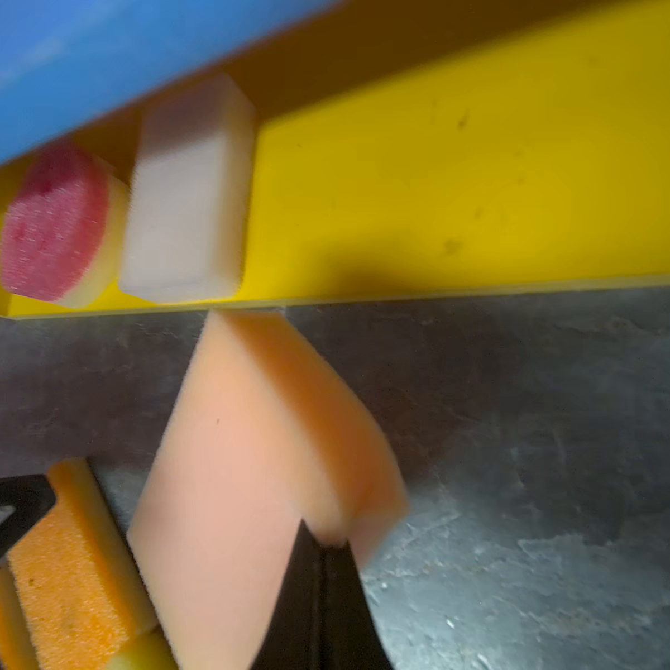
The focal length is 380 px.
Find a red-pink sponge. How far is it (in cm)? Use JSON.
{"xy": [62, 233], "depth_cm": 23.2}
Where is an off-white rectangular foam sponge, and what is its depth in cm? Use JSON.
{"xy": [181, 263], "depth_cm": 19.0}
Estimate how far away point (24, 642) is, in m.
0.237
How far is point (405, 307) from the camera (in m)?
0.171
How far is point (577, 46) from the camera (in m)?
0.144
